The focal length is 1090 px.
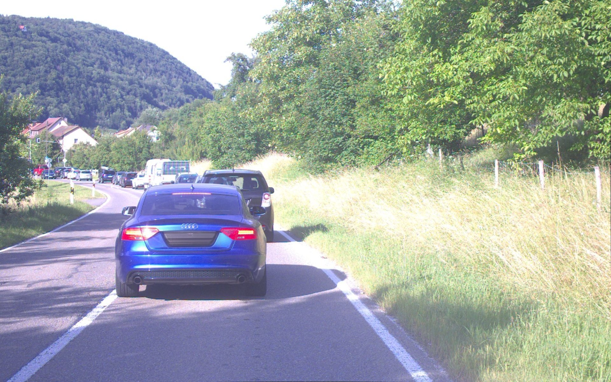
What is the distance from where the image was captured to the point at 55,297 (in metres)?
13.5

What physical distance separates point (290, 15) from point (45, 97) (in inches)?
1028

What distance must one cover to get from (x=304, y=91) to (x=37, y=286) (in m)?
42.2

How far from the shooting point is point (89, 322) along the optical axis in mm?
11174

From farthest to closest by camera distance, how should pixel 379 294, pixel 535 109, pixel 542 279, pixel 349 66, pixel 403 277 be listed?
pixel 349 66, pixel 535 109, pixel 403 277, pixel 379 294, pixel 542 279

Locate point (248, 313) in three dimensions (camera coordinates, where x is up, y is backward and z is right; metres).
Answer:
(-1.37, -11.89, -0.60)

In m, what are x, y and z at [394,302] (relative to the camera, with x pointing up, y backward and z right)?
(-1.30, -12.40, 1.03)

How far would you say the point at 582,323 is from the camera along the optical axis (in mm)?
10025

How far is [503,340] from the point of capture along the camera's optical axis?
8906 millimetres

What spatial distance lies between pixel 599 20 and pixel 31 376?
18.0 m

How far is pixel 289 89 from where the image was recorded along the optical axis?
5851 cm

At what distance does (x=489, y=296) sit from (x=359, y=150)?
38852 millimetres

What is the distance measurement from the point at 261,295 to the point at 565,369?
577 cm

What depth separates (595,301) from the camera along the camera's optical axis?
10.6 m

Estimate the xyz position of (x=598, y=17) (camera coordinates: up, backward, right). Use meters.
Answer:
(3.60, -23.34, 6.30)

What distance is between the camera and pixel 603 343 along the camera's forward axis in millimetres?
8251

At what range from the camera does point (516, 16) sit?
24.4 metres

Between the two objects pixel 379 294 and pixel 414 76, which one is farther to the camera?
pixel 414 76

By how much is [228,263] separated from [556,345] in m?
4.50

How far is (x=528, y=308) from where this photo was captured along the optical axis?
33.0 ft

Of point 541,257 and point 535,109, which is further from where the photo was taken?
point 535,109

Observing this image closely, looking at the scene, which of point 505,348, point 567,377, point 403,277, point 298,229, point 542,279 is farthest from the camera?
point 298,229

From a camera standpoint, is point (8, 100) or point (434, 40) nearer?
point (434, 40)
